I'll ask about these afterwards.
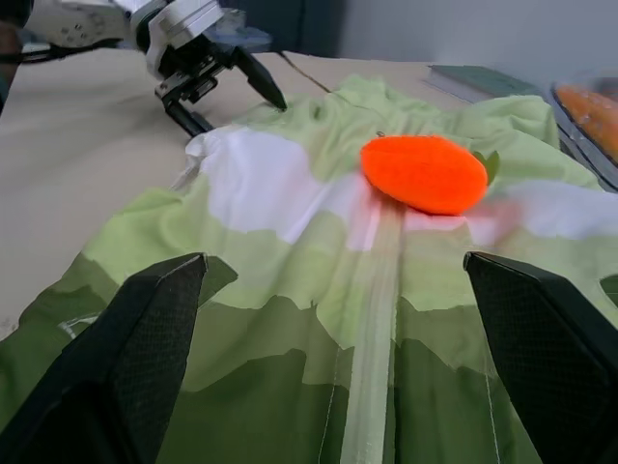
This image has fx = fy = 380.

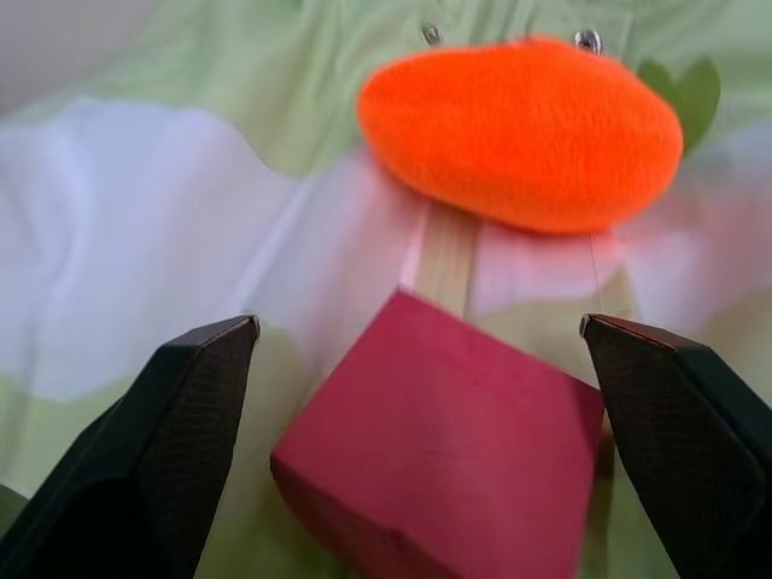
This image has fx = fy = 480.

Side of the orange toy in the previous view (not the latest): right.
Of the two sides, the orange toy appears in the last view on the right.
